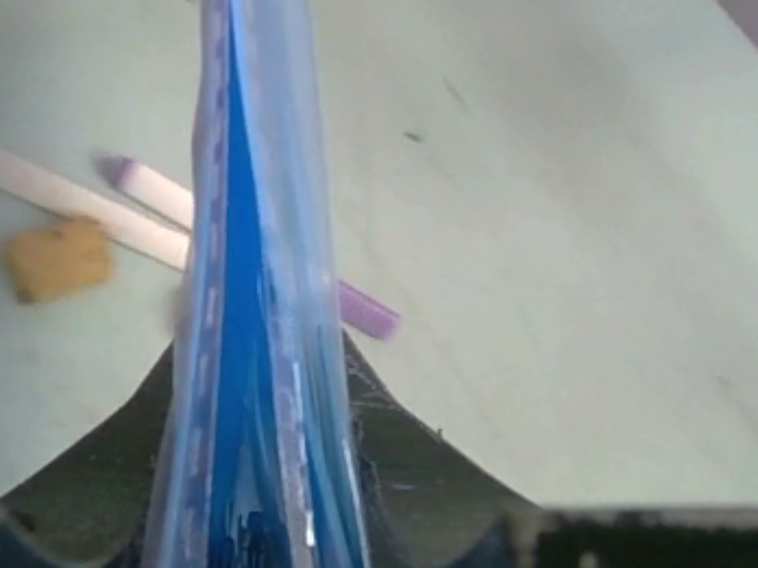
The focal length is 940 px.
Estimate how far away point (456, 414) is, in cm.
36.3
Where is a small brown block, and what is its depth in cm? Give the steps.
Position in the image: (57, 255)
Endpoints: (10, 275), (107, 243)
Size in the image = √((107 - 10)² + (275 - 243)²) = 102 px
Physical size ≈ 3.4 cm
Distance = focal length × physical size / size in the image = 940 × 3.4 / 102 = 31.3 cm
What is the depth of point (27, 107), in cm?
34.9
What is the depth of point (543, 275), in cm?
42.9
